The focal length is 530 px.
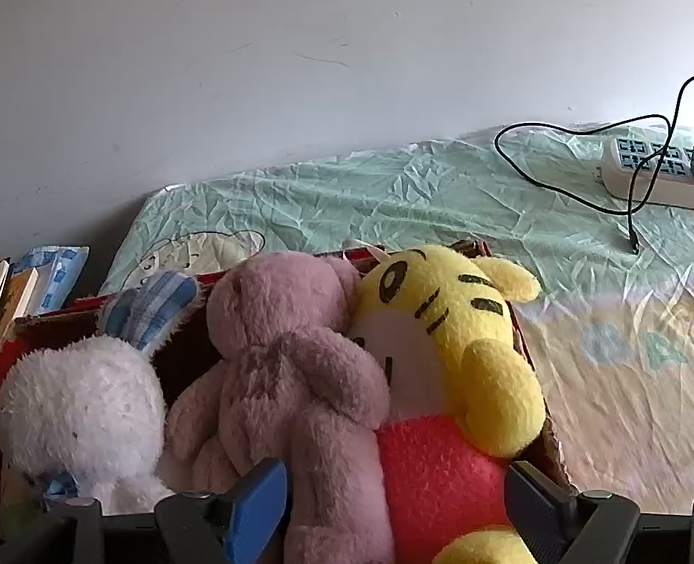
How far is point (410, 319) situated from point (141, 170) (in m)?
0.560

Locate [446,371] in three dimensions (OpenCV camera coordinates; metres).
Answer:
(0.037, 0.033, 0.194)

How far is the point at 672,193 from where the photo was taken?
0.473 m

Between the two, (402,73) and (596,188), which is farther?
(402,73)

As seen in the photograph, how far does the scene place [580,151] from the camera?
583 mm

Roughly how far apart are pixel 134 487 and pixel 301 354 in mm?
83

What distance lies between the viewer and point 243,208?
23.29 inches

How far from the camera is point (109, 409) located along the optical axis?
18.0 centimetres

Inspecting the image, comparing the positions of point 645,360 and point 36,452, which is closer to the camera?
point 36,452

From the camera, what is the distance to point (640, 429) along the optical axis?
305 mm

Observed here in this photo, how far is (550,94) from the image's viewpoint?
0.608 m

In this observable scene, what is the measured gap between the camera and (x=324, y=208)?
1.849 feet

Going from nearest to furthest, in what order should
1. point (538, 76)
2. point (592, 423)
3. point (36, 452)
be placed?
1. point (36, 452)
2. point (592, 423)
3. point (538, 76)

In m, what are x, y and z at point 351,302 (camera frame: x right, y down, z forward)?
(0.002, 0.009, 0.233)

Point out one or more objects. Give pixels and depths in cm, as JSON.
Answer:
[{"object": "bed", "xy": [684, 374], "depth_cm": 33.0}, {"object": "power strip", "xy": [670, 181], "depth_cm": 46.7}]

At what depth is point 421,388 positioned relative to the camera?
199 millimetres

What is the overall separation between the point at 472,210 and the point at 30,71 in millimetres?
565

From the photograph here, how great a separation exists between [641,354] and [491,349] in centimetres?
23.9
